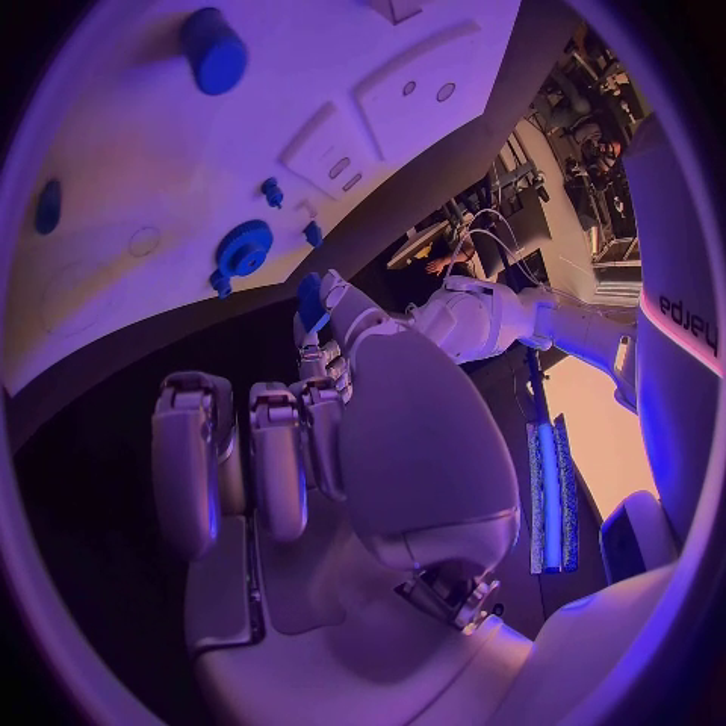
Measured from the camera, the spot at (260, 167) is 112 mm away.
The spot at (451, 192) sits 463 mm from the camera.
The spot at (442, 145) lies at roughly 224 mm from the camera.
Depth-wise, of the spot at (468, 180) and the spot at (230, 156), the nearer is the spot at (230, 156).
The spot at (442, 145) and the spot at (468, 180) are 307 mm apart.
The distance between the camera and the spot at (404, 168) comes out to 243 mm.
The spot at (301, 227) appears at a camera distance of 229 mm.
